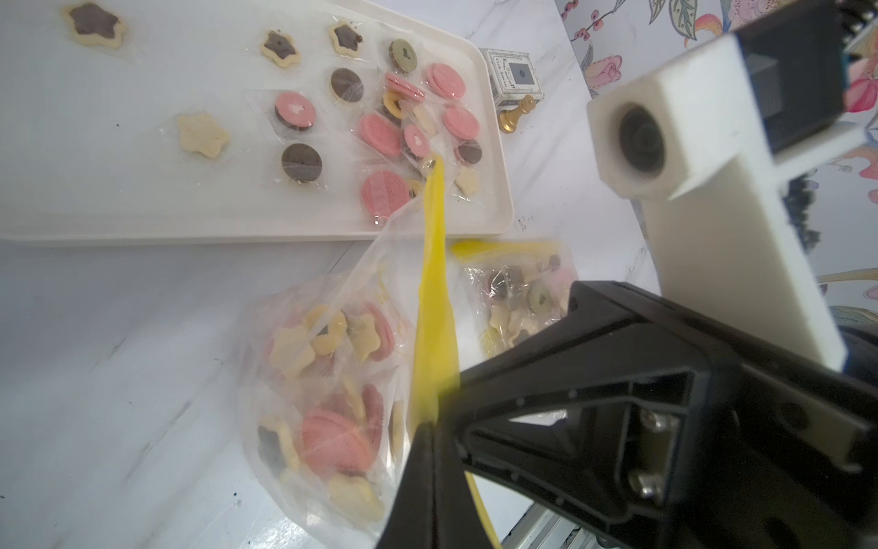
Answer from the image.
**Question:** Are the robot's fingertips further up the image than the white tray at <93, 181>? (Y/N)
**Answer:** N.

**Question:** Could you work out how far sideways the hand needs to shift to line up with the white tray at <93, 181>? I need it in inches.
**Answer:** About 8in left, I think.

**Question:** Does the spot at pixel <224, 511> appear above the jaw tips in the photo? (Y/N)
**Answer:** N.

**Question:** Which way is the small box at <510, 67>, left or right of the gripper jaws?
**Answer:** It's right for the small box at <510, 67>.

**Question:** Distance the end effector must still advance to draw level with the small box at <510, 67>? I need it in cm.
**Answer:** 41cm ahead.

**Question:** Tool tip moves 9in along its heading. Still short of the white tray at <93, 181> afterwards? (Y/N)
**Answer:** N

